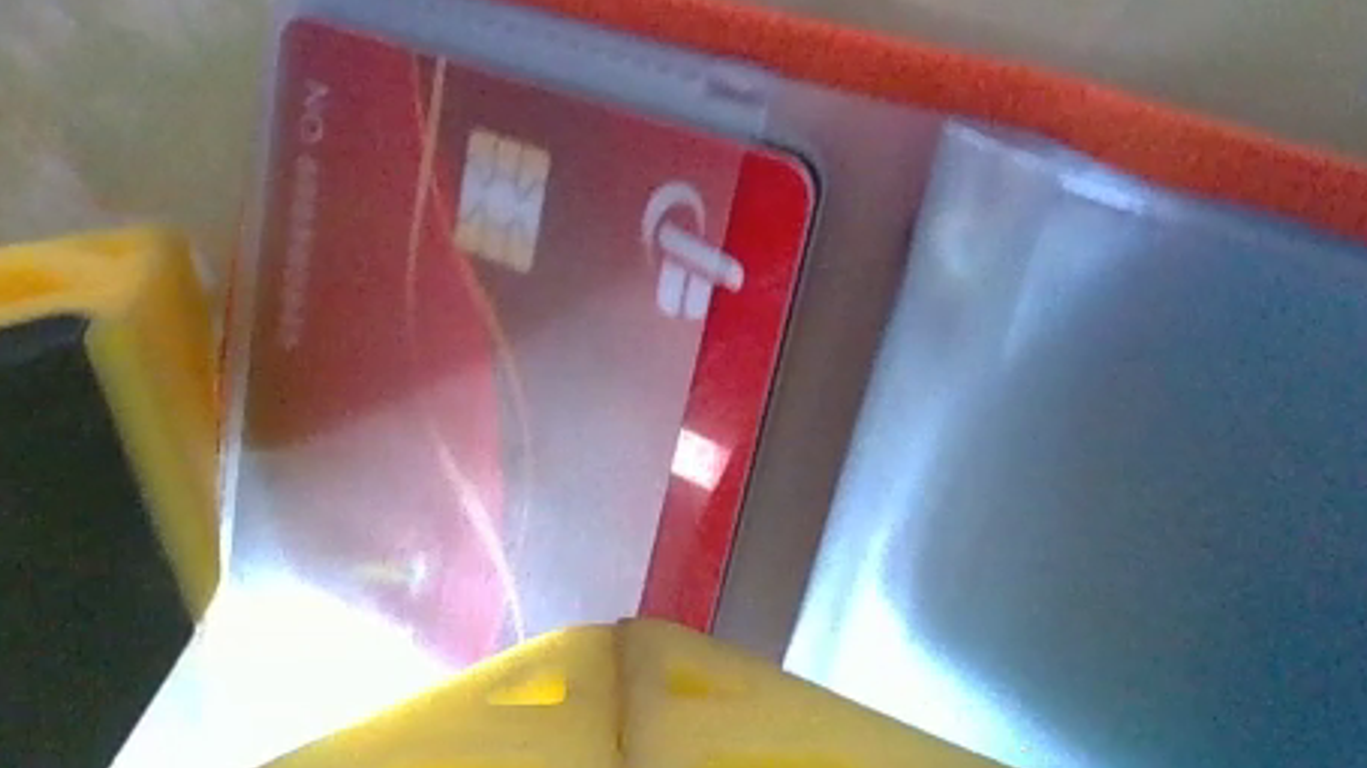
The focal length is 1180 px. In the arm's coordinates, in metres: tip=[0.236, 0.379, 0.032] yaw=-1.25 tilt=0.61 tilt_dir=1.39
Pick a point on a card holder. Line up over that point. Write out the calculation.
Card holder: pixel (1190, 465)
Going straight down, the gripper lands at: (703, 606)
Error right in the image ≈ 0.039 m
Error up in the image ≈ 0.019 m
Image right, in the arm's axes = (cos(yaw), sin(yaw)) = (cos(-1.25), sin(-1.25)) = (0.315, -0.949)
Image up, in the arm's axes = (-sin(yaw), cos(yaw)) = (0.949, 0.315)
Move = error right · image right + error up · image up = 0.039 · (0.315, -0.949) + 0.019 · (0.949, 0.315) = (0.030, -0.031) m
New position = tip + move = (0.236, 0.379) + (0.030, -0.031) = (0.266, 0.348) m
Length of the move = √(0.030² + (-0.031)²) = 0.043 m
Lined up before the move (within 0.02 m)? 0.043 ≥ 0.02, so no
